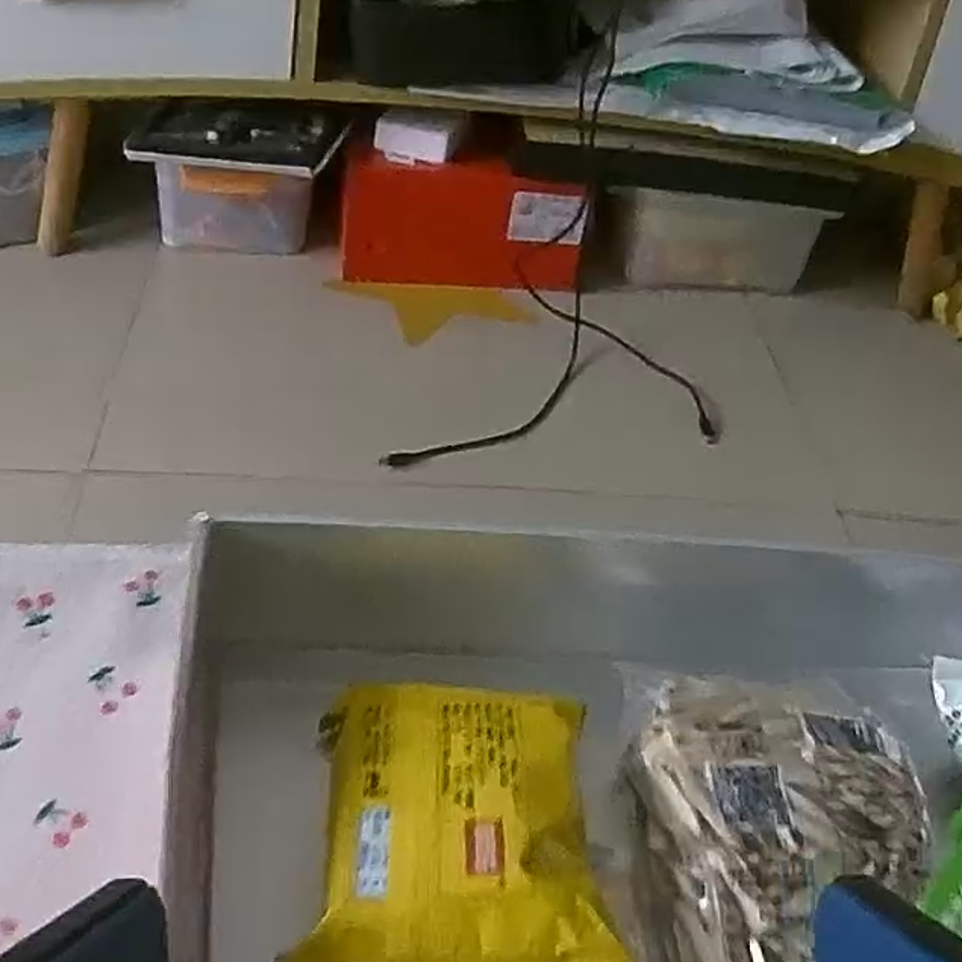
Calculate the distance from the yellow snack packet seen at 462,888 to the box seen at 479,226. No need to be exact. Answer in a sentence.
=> From the yellow snack packet seen at 462,888 to the box seen at 479,226 it is 87 cm.
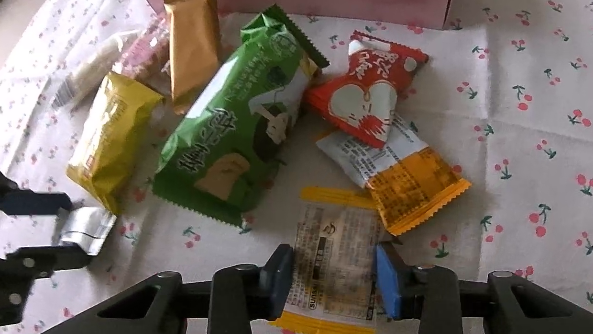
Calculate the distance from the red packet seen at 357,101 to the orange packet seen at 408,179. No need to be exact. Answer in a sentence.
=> From the red packet seen at 357,101 to the orange packet seen at 408,179 it is 5 cm.
